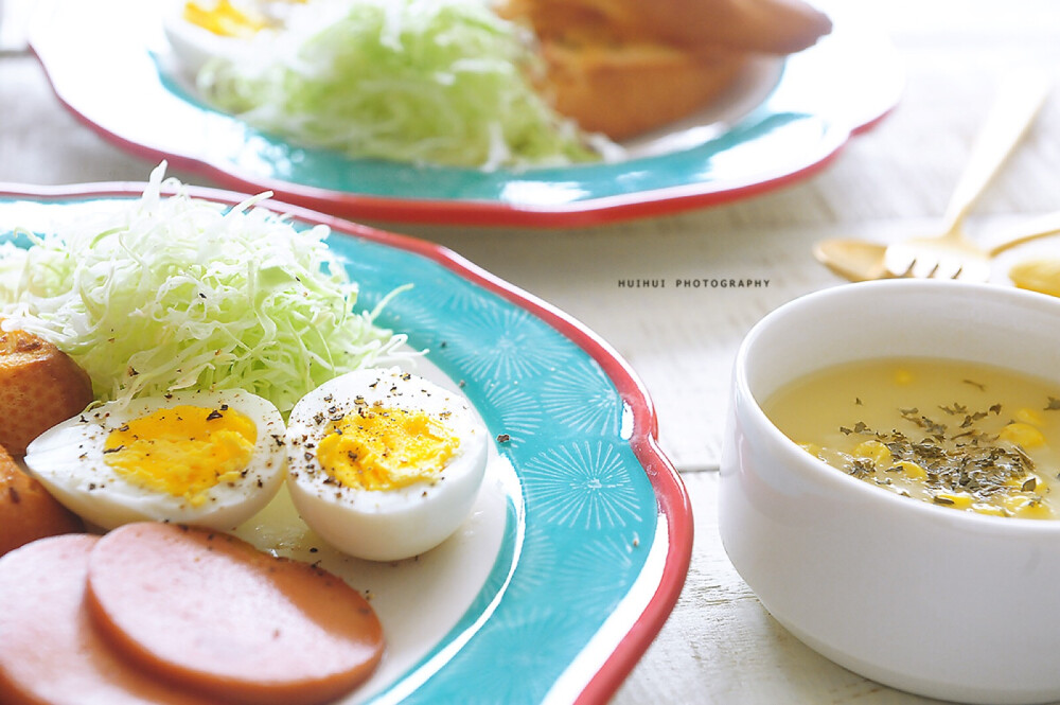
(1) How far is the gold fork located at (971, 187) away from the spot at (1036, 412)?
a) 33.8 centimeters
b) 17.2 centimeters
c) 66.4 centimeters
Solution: b
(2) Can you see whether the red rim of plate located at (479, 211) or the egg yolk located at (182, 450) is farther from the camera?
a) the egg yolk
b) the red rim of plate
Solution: b
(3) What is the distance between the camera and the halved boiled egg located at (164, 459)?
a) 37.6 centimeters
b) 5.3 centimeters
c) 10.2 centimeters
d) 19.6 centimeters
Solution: a
